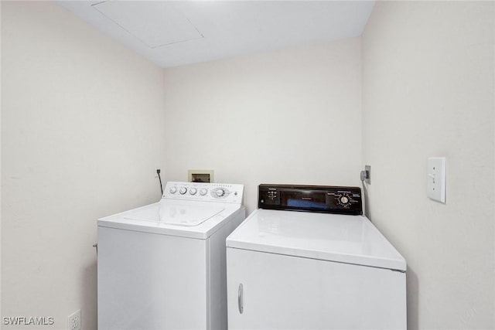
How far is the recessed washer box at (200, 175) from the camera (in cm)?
183.7
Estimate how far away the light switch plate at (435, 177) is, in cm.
59.0
